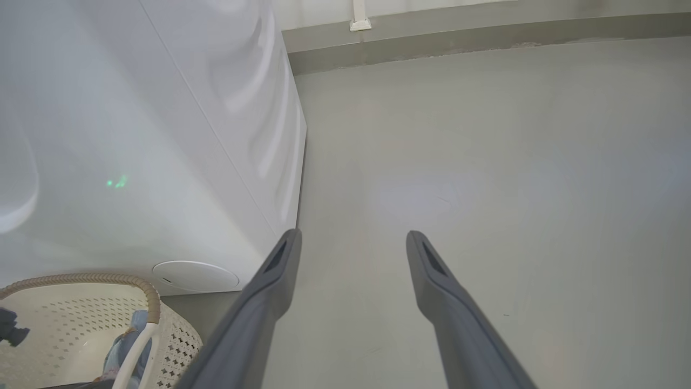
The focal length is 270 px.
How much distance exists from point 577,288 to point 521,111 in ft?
1.362

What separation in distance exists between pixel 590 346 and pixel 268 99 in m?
0.504

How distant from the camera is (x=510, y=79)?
26.99 inches

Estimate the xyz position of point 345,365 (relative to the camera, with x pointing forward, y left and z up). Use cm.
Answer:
(30.9, 0.1, -20.5)

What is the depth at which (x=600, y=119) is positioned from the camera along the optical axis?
1.741 ft

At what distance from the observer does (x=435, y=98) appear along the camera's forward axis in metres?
0.675

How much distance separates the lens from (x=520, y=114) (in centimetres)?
58.0

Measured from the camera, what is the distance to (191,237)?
0.269m

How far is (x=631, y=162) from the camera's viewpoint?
44.3cm

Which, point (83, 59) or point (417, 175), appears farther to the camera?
point (417, 175)

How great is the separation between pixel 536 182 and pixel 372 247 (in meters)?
0.309

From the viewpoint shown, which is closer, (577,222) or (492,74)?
(577,222)

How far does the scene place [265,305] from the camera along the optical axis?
6.5 centimetres

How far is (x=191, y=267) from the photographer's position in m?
0.316

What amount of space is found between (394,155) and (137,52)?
1.499ft

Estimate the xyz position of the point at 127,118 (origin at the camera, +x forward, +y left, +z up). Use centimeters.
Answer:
(16.4, 14.2, 4.9)

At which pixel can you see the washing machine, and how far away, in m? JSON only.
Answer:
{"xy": [135, 141], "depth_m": 0.177}

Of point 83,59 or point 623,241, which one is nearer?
point 83,59
